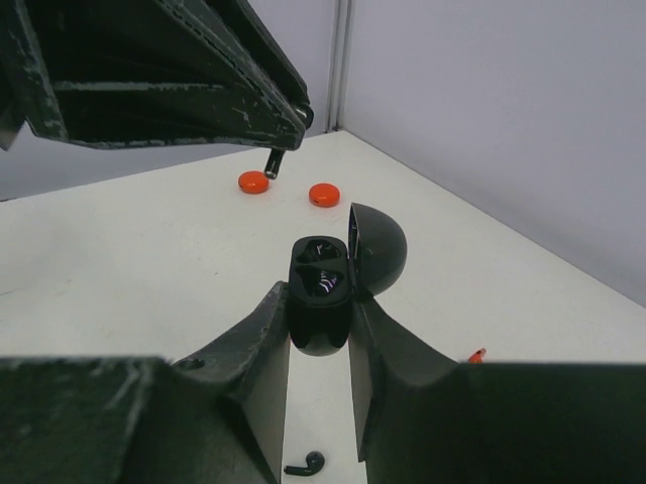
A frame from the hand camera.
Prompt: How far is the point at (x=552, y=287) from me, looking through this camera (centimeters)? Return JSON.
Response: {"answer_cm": 50.6}

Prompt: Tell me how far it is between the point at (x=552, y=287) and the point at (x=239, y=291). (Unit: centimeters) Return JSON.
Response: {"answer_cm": 39.8}

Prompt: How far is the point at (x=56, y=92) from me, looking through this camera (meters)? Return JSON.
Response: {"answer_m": 0.108}

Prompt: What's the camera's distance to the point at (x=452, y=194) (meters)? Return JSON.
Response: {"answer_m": 0.684}

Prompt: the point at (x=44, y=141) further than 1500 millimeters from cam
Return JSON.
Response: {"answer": false}

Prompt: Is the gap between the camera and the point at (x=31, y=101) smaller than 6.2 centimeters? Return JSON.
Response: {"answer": false}

